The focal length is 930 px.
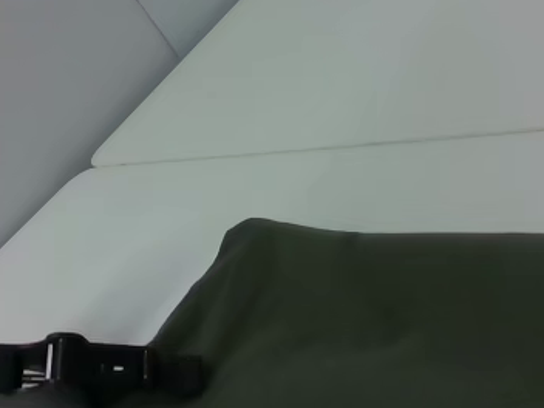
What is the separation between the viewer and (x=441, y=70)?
656mm

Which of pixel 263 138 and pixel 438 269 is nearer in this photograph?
pixel 438 269

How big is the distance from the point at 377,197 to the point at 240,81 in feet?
1.149

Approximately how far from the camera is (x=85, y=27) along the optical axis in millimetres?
997

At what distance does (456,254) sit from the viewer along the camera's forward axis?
47.9cm

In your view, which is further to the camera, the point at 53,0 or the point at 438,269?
the point at 53,0

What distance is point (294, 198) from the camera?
0.636 meters

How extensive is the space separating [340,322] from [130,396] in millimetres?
134

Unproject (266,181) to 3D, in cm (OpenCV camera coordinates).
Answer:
(-0.4, -1.6, 68.3)

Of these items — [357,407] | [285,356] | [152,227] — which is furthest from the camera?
[152,227]

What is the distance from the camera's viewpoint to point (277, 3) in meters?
1.012

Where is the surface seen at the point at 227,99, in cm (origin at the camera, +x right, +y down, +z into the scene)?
(-4.1, -9.8, 87.2)

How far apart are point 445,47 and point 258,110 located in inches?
7.35

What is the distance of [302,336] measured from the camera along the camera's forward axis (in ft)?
1.637

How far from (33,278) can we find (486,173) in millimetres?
440

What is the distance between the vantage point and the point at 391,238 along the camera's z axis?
52.4 centimetres

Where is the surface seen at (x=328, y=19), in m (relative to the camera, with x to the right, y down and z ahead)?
(0.053, -0.174, 0.880)

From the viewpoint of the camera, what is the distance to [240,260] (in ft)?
1.976

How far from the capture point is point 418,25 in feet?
2.433

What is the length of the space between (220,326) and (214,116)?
343 millimetres

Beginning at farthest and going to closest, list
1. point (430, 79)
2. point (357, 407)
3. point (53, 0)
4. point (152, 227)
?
point (53, 0), point (152, 227), point (430, 79), point (357, 407)

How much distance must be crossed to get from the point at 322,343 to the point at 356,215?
0.363 ft

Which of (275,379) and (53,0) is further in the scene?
(53,0)
